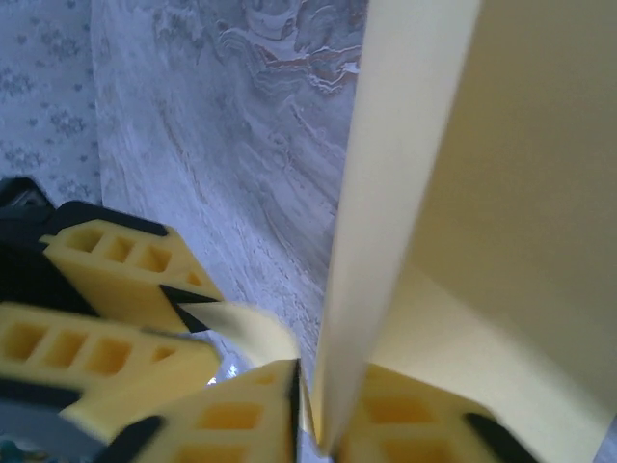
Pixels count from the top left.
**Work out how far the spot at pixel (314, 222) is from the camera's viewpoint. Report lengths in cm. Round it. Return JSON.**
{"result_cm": 16}

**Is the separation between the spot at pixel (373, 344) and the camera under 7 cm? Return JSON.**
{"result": false}

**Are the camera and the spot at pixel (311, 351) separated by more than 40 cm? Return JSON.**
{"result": false}

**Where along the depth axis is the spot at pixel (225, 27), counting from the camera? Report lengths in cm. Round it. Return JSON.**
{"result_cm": 20}

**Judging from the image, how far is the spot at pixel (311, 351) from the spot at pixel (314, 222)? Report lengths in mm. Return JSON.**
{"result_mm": 62}

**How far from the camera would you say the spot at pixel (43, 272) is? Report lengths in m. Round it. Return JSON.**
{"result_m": 0.13}

